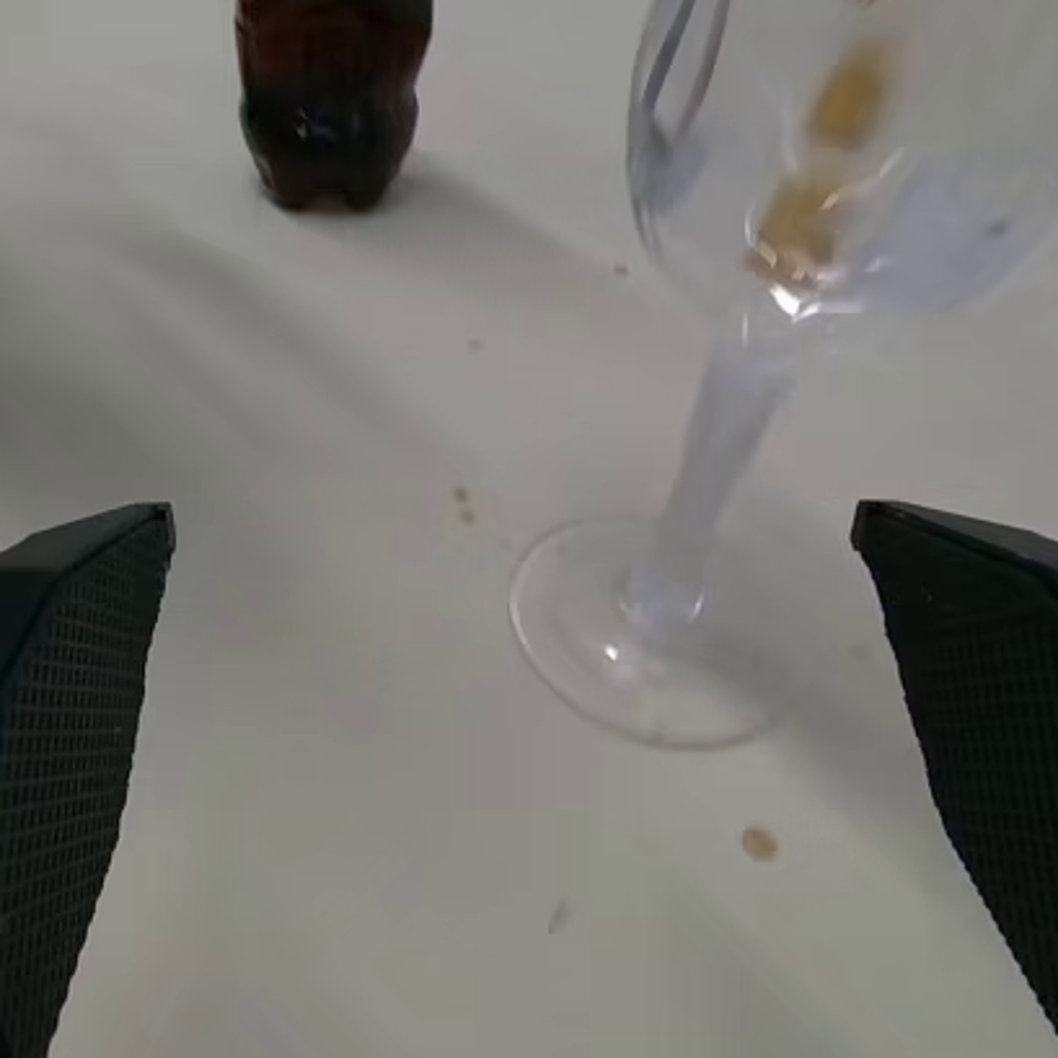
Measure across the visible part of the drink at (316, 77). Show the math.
Actual size ≈ 5.9 cm
Edges: (241, 77), (415, 77)
Size in pixels = 415 - 241 = 174 px
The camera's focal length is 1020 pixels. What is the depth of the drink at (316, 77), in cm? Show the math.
Depth = focal length · actual size / size in pixels = 1020 · 5.9 / 174 = 34.6 cm
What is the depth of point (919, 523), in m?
0.09
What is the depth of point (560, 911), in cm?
18.1
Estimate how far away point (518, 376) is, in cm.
30.4
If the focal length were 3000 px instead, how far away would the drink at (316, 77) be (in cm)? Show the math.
Depth = focal length · actual size / size in pixels = 3000 · 5.9 / 174 = 101.7 cm
